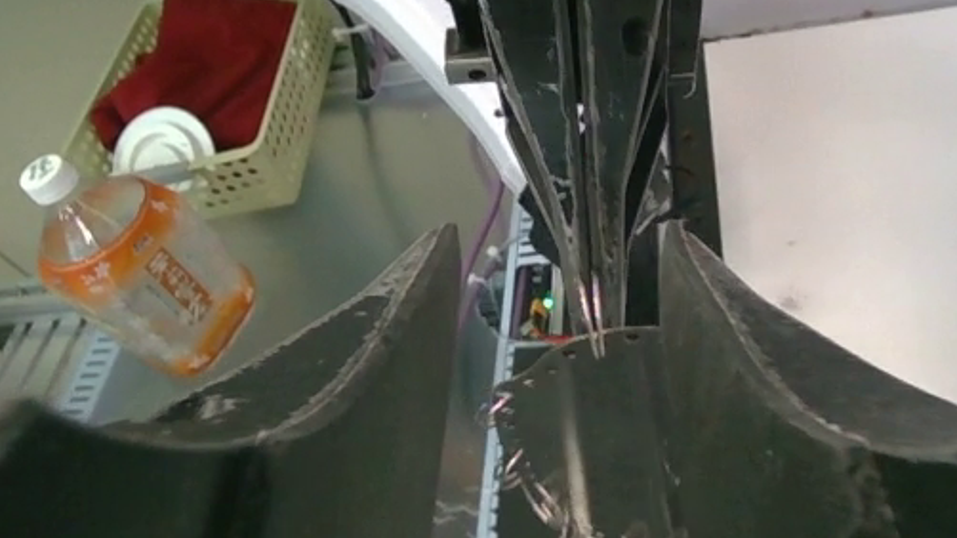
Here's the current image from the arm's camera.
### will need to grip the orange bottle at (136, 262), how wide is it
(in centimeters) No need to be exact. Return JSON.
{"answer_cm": 10}

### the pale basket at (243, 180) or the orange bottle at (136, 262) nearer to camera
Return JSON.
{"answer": "orange bottle"}

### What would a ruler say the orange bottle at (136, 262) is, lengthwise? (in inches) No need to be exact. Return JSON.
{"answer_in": 8}

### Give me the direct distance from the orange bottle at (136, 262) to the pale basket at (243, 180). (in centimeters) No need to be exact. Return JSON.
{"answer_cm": 16}

